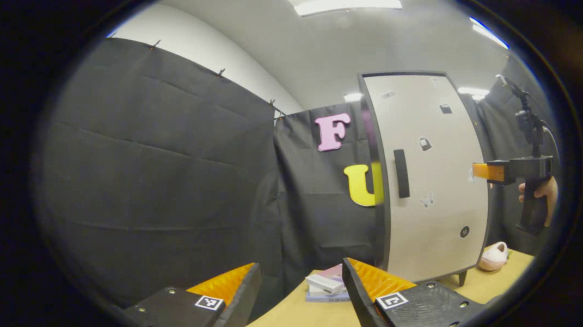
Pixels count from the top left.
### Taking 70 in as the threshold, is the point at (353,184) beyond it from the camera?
No.

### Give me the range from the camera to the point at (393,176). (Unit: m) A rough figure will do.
About 0.45 m.

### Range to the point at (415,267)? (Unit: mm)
About 347 mm.

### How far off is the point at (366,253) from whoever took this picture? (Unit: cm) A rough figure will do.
About 89 cm.

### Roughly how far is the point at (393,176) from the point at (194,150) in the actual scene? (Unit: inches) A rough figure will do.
About 35 in.

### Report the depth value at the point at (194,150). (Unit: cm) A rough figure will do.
About 80 cm.

